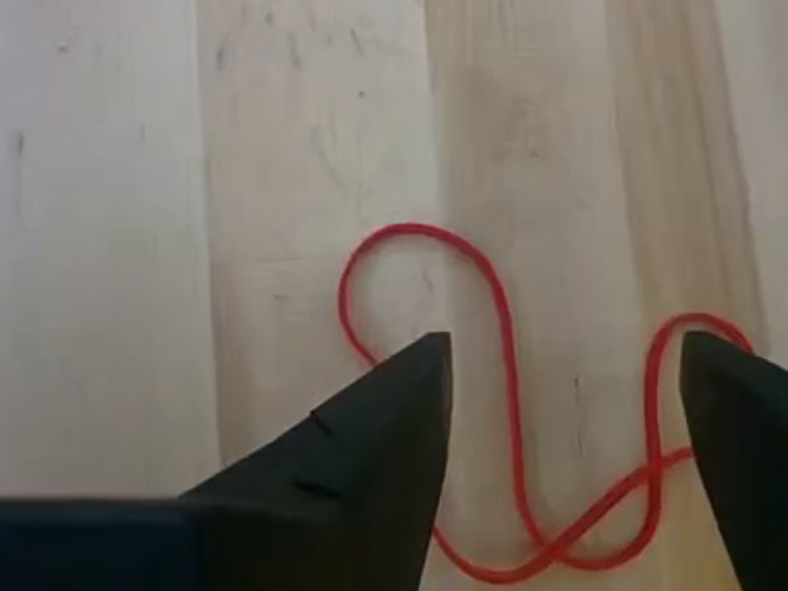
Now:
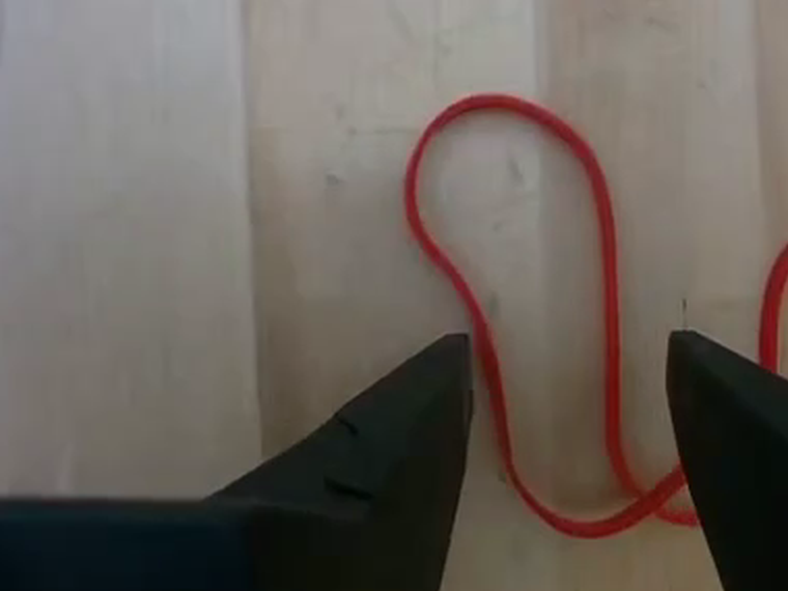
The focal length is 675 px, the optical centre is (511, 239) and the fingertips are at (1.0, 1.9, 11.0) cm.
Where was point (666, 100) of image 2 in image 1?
[550, 216]
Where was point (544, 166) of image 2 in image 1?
[450, 277]
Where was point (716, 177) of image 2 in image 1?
[597, 275]
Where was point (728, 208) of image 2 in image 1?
[609, 300]
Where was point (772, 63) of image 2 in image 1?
[637, 180]
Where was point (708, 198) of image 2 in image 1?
[590, 293]
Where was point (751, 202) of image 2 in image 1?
[628, 294]
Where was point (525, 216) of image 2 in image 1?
[437, 318]
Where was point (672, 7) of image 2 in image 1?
[550, 142]
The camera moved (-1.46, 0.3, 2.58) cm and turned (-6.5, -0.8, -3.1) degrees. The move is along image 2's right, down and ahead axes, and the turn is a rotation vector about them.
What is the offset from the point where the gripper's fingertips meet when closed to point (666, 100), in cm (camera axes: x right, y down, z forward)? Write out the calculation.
Same point in image 1: (550, 216)
Lens distortion: small
With the camera's turn undone = (550, 216) rotated by (6.5, 0.8, 3.1) degrees = (563, 141)
Disparity in x = 563 - 666 = -103 px
Pixels from centre = 563 - 511 = 52 px
Depth = (focal length * move right - pixels from centre * move ahead) / disparity = (675 * (-1.46) - 52 * 2.58) / (-103) = (-985.5 - 134.16) / (-103) = -1119.66 / (-103) = 10.9 cm
Right of the camera = (x - centre x) * depth / focal length = (666 - 511) * 10.9 / 675 = 2.5 cm
Down from the camera = (y - centre y) * depth / focal length = (100 - 239) * 10.9 / 675 = -2.2 cm
From the fingertips = (right, down, depth) - fingertips = (2.5, -2.2, 10.9) - (1.0, 1.9, 11.0) = (1.5, -4.1, -0.1) cm
Is that point where the fingertips would close? no
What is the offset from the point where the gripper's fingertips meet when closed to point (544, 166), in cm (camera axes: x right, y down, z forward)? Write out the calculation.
Same point in image 1: (450, 277)
Lens distortion: small
With the camera's turn undone = (450, 277) rotated by (6.5, 0.8, 3.1) degrees = (460, 197)
Disparity in x = 460 - 544 = -84 px
Pixels from centre = 460 - 511 = -51 px
Depth = (focal length * move right - pixels from centre * move ahead) / disparity = (675 * (-1.46) - (-51) * 2.58) / (-84) = (-985.5 - (-131.58)) / (-84) = -853.92 / (-84) = 10.2 cm
Right of the camera = (x - centre x) * depth / focal length = (544 - 511) * 10.2 / 675 = 0.5 cm
Down from the camera = (y - centre y) * depth / focal length = (166 - 239) * 10.2 / 675 = -1.1 cm
From the fingertips = (right, down, depth) - fingertips = (0.5, -1.1, 10.2) - (1.0, 1.9, 11.0) = (-0.5, -3.0, -0.8) cm
Is that point where the fingertips would close? no
